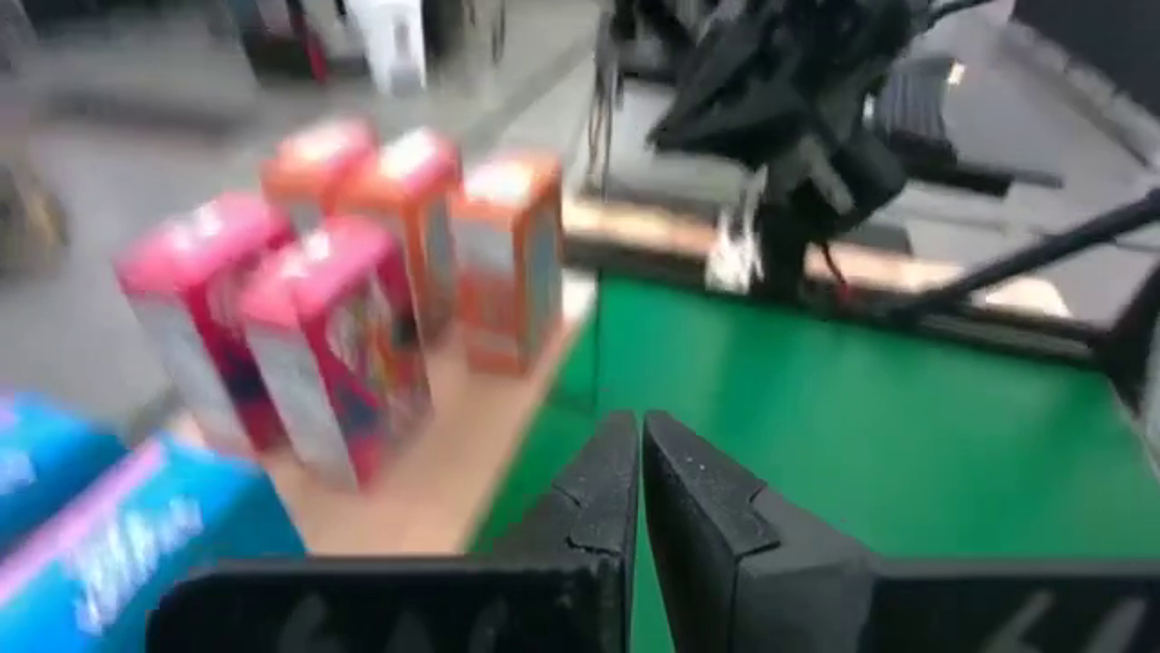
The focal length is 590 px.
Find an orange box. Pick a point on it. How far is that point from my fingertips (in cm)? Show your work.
Where the fingertips would meet: at (639, 434), depth ≈ 11.0 cm
Orange box: at (504, 200), depth ≈ 32.3 cm
Forward = object depth − fingertip depth = 32.3 − 11.0 = 21.3 cm
Right of the fingertips ≈ -5.4 cm
Down from the fingertips ≈ -9.1 cm
Total distance = √(forward² + right² + down²) = √(21.3² + (-5.4)² + (-9.1)²) = 23.8 cm
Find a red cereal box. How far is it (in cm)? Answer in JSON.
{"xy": [328, 314], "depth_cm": 25.5}
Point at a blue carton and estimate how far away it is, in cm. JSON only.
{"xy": [183, 510], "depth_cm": 16.6}
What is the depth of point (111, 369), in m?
1.766
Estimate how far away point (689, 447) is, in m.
0.088
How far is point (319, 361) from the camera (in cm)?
25.6
